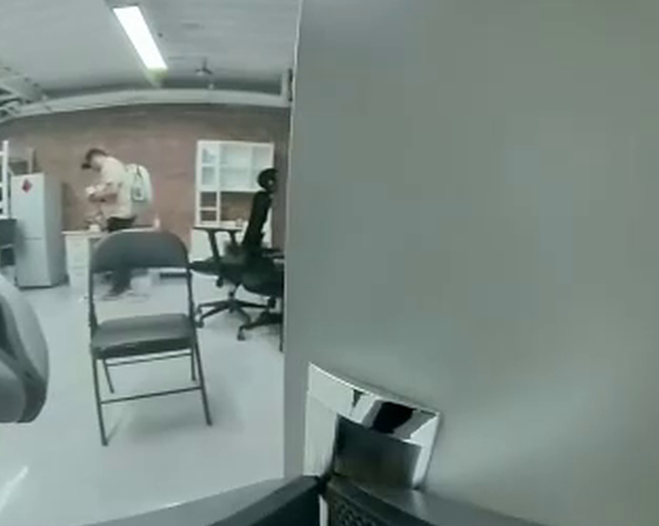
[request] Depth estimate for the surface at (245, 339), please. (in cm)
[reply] Approximately 216.7 centimeters
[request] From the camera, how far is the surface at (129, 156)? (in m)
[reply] Approximately 3.998 meters
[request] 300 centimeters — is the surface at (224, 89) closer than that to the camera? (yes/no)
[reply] No
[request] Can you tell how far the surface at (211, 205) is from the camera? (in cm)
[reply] Approximately 432.4 centimeters
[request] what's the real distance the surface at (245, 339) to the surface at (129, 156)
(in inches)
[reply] Approximately 137.5 inches
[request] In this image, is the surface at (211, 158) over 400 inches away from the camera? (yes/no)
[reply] No
